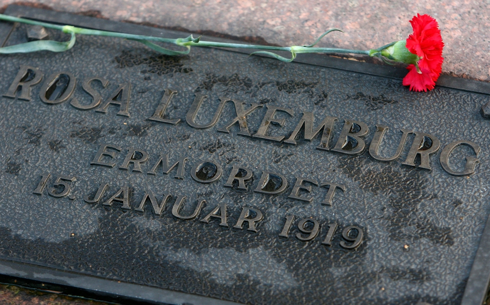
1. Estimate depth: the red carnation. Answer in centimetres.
57.4 centimetres.
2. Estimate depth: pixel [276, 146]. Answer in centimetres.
58.8 centimetres.
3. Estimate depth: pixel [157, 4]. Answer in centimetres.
69.3 centimetres.
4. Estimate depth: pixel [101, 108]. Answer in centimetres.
61.9 centimetres.
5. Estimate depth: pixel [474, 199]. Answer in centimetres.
54.7 centimetres.
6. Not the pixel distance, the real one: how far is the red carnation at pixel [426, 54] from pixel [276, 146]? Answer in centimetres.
14.6 centimetres.
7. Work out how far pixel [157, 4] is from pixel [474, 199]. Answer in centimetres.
35.9 centimetres.
